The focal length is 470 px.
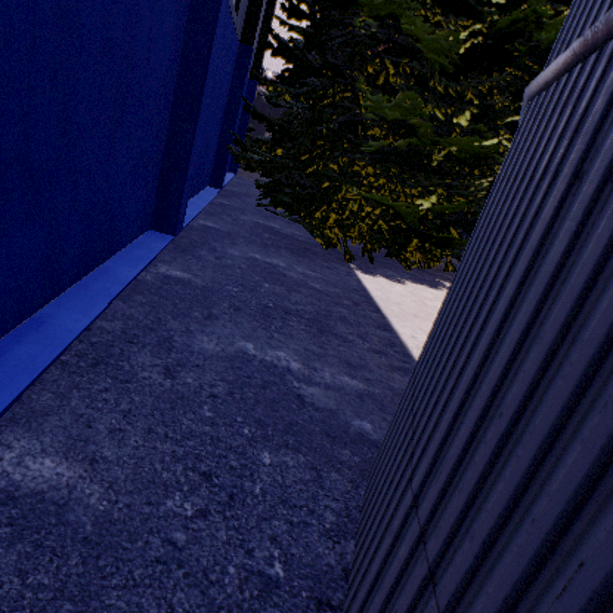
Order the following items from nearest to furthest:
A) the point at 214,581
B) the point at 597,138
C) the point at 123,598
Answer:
the point at 597,138, the point at 123,598, the point at 214,581

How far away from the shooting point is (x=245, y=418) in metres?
3.92

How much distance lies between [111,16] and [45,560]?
4.88m

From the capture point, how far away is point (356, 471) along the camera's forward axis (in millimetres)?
3717

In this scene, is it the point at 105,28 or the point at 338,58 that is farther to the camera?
the point at 338,58

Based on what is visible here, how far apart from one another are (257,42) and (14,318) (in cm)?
2624

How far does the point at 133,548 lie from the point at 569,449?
2187mm

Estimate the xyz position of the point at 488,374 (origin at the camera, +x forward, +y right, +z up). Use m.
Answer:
(1.70, 0.61, -0.24)

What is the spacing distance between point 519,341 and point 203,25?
333 inches

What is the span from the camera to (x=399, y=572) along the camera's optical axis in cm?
186

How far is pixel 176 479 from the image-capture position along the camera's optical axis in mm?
2974

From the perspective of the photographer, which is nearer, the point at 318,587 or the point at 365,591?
the point at 365,591

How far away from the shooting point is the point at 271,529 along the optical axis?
284 centimetres

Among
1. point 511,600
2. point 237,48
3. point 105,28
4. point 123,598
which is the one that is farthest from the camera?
point 237,48

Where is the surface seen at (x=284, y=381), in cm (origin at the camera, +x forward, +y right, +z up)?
(479, -25, -78)

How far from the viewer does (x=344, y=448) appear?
3.98 m

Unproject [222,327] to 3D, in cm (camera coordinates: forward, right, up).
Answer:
(565, -104, -26)

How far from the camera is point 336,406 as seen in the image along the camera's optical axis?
15.2ft

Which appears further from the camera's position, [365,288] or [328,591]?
[365,288]

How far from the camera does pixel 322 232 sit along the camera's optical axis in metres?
11.5

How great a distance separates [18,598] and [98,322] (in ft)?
10.4

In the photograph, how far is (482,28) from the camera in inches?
425

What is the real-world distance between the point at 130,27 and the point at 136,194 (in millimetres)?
2554
